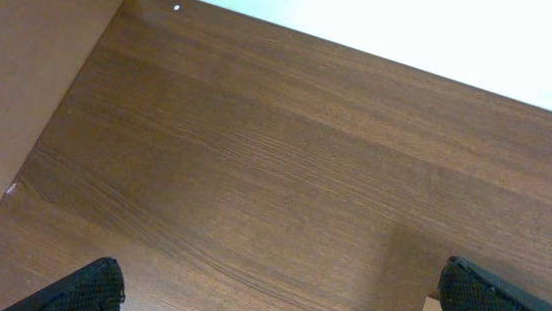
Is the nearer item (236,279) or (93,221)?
(236,279)

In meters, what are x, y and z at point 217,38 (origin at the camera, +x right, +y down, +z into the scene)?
(-0.102, -0.205, 0.577)

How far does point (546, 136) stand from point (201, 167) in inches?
21.24

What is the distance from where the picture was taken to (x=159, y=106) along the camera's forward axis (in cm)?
54.5

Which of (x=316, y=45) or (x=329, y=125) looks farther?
(x=316, y=45)

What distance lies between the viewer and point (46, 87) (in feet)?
1.736

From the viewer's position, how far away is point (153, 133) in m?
0.532

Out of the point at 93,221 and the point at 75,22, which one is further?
the point at 75,22

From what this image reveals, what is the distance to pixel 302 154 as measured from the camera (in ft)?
1.661

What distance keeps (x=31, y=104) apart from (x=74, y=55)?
0.352 feet

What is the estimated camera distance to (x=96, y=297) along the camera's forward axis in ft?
0.272

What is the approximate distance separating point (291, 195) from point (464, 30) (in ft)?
1.090

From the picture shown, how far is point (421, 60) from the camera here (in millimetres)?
522

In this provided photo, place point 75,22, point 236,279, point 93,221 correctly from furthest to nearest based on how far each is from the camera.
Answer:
point 75,22, point 93,221, point 236,279

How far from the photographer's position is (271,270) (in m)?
0.460

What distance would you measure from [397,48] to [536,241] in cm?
35.0

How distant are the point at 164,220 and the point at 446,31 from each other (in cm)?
48.9

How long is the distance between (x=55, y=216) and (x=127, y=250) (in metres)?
0.128

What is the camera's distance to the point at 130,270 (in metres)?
0.472

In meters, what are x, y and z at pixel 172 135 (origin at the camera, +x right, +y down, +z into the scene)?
(-0.166, -0.032, 0.529)

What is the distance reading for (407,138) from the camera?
50.4cm

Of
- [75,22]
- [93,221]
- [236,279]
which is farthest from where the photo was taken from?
[75,22]

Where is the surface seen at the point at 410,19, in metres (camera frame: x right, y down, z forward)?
(0.191, -0.193, 0.456)
